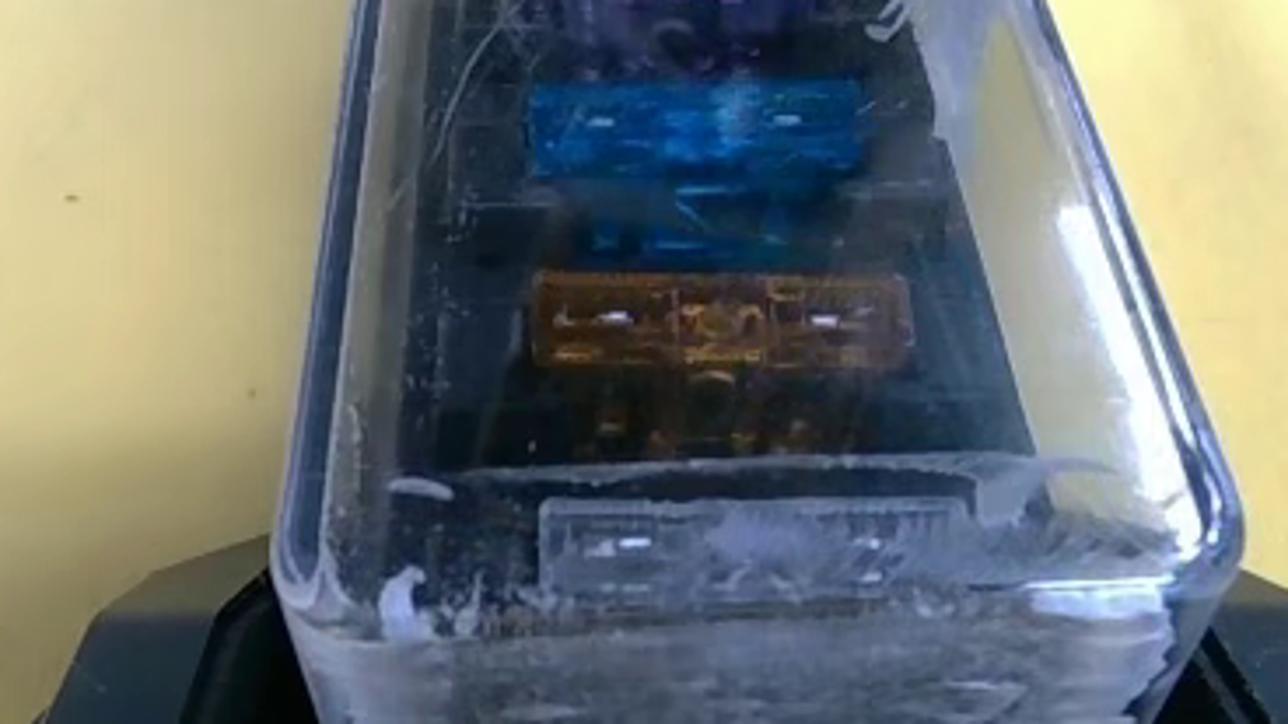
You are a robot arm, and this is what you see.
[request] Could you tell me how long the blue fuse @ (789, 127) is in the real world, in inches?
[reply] 0.8 inches.
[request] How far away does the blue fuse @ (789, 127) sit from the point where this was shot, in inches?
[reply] 3.1 inches.
